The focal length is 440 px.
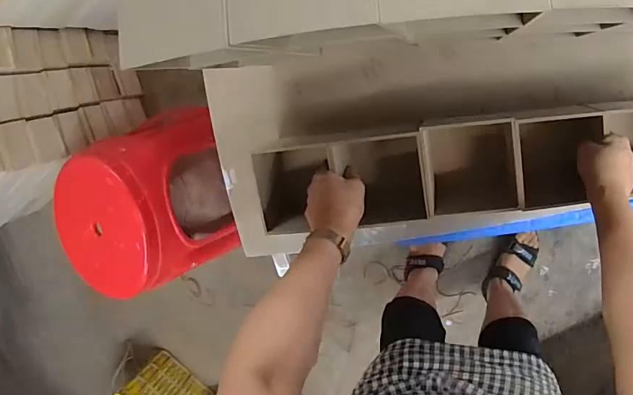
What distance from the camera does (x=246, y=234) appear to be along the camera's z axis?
739 millimetres

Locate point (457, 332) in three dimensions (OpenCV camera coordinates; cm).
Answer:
(36.2, 37.5, 112.4)

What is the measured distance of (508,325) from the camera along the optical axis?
79.1cm

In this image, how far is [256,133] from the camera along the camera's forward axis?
2.227 ft

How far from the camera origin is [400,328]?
812 millimetres

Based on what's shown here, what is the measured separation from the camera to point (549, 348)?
108.3 centimetres

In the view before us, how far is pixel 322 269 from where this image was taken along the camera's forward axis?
462mm

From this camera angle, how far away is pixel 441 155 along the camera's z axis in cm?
57.4

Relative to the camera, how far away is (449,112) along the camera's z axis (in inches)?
22.56

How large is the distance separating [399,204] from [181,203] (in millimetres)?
702

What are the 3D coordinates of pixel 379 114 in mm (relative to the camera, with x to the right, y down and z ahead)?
(86, -115, 603)

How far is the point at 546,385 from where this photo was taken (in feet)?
1.830

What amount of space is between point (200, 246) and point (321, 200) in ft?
1.682

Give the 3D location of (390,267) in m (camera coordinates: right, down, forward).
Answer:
(0.192, 0.188, 1.160)
